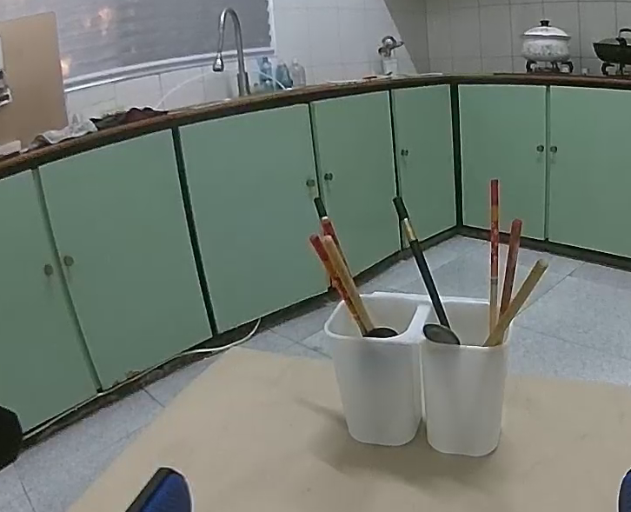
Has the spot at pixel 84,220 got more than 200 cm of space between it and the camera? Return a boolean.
false

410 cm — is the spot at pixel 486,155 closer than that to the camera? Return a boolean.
true

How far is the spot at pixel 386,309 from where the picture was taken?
47.3 cm

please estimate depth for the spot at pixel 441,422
42.6 cm

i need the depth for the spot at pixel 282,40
233.3 cm

